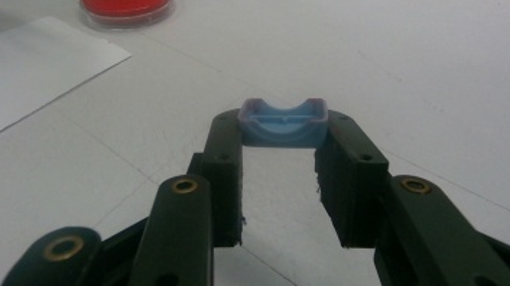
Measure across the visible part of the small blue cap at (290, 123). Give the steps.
Real span ≈ 2.2 cm
Edges: (240, 123), (327, 123)
Span in pixels = 327 - 240 = 87 px
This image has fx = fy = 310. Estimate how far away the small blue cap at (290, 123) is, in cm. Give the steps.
Distance from the camera = focal length · real span / span in pixels = 310 · 2.2 / 87 = 7.8 cm
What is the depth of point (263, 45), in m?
0.25
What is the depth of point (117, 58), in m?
0.23
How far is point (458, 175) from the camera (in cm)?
16.7
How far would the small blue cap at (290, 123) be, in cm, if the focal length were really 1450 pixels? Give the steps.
Distance from the camera = focal length · real span / span in pixels = 1450 · 2.2 / 87 = 36.7 cm
